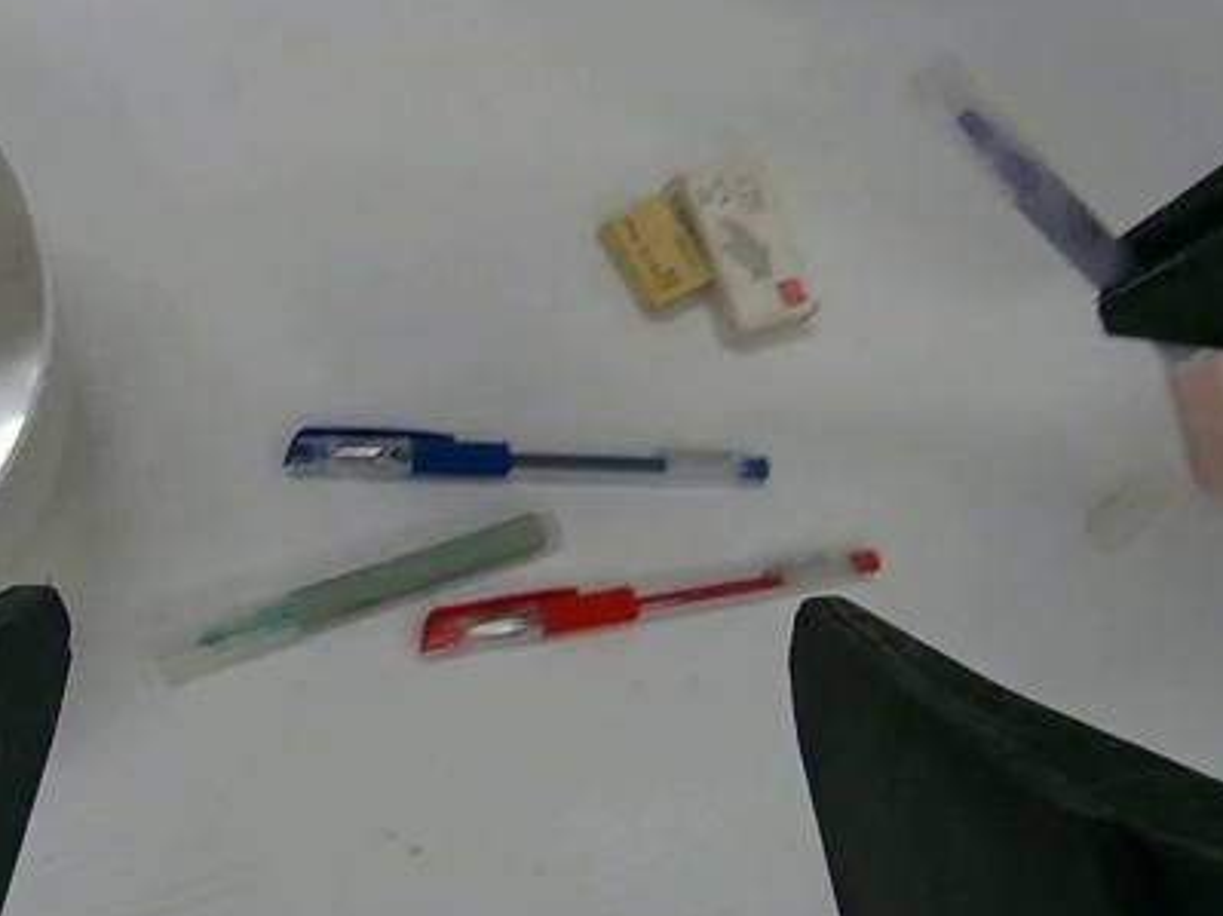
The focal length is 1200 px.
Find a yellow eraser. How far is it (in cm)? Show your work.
Position in the image: (651, 246)
Opposite edges: (630, 209), (682, 296)
Size in pixels = √((682 − 630)² + (296 − 209)²) = 101 px
Real size ≈ 3.1 cm
Distance from the camera = focal length × real size ÷ size in pixels = 1200 × 3.1 ÷ 101 = 36.8 cm
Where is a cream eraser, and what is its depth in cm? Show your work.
Position in the image: (727, 206)
Opposite edges: (712, 170), (778, 322)
Size in pixels = √((778 − 712)² + (322 − 170)²) = 166 px
Real size ≈ 5.2 cm
Distance from the camera = focal length × real size ÷ size in pixels = 1200 × 5.2 ÷ 166 = 37.6 cm
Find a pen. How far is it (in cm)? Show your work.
Position in the image: (326, 451)
Opposite edges: (290, 448), (767, 472)
Size in pixels = √((767 − 290)² + (472 − 448)²) = 478 px
Real size ≈ 14.5 cm
Distance from the camera = focal length × real size ÷ size in pixels = 1200 × 14.5 ÷ 478 = 36.4 cm
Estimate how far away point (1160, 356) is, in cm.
42.3
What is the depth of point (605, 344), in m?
0.371
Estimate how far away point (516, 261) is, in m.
0.370
